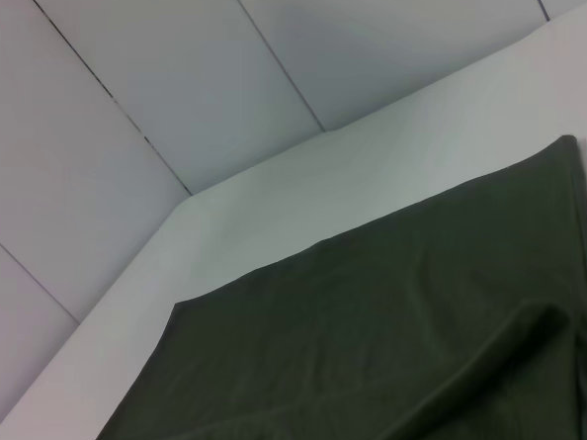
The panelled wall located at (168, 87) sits 112 centimeters from the camera.
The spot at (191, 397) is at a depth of 60 centimeters.
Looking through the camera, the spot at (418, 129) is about 81 centimeters away.
